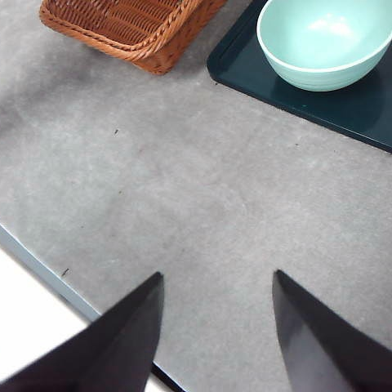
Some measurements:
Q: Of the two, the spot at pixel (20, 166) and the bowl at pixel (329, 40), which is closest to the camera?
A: The bowl at pixel (329, 40)
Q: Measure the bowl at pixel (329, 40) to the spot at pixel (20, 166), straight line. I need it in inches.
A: 14.3 inches
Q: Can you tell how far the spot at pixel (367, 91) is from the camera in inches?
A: 13.3 inches
